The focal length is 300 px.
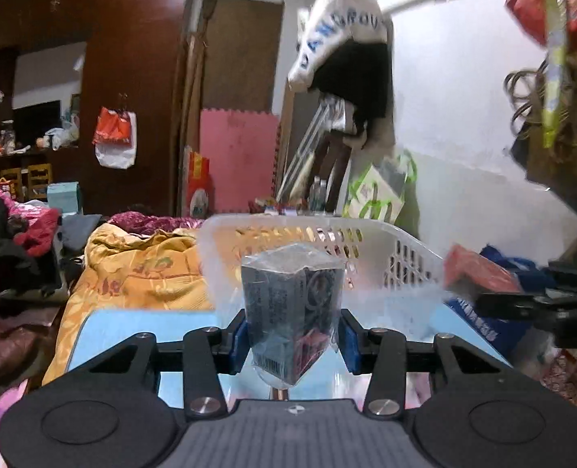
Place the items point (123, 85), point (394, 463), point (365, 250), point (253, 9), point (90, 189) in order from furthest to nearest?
point (253, 9)
point (90, 189)
point (123, 85)
point (365, 250)
point (394, 463)

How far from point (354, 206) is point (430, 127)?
0.447m

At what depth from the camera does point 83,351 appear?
0.268 meters

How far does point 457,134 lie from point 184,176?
2.127m

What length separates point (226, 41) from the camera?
235.4cm

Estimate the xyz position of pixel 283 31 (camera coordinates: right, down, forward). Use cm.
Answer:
(-5.7, -195.8, 244.5)

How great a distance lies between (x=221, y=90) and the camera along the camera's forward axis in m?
2.527

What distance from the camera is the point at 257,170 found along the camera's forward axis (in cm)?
284.8

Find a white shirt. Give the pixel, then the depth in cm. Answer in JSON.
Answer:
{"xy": [342, 29], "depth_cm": 103.8}

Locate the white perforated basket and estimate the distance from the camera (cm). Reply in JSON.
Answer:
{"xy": [394, 244], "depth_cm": 43.2}

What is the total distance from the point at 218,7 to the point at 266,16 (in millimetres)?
468

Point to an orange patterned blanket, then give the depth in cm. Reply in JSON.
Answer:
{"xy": [139, 272], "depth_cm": 86.9}

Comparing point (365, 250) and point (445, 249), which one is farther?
point (445, 249)

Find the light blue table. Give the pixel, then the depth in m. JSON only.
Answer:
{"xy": [139, 324], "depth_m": 0.334}

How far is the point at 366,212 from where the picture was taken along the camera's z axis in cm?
114.6

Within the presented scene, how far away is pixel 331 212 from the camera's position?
1665mm

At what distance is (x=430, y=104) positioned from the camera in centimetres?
101.0

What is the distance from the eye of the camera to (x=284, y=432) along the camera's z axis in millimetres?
51

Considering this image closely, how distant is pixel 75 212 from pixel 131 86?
3.511 ft

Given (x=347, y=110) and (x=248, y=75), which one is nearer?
(x=347, y=110)

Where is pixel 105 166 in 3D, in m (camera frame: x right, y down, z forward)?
(-1.419, -0.542, 1.996)
